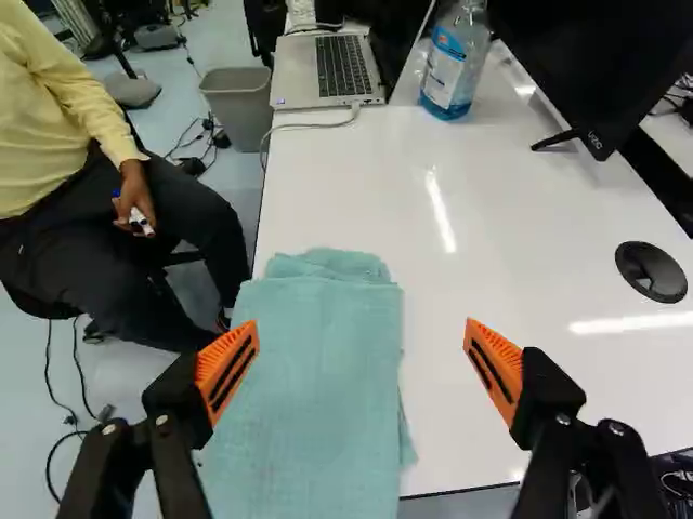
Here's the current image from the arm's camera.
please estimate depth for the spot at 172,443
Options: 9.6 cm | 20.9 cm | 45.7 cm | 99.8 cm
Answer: 9.6 cm
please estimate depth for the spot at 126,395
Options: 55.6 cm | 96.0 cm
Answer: 96.0 cm
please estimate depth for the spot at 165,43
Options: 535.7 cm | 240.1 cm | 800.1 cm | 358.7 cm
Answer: 240.1 cm
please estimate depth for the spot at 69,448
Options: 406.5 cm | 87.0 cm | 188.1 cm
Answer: 87.0 cm
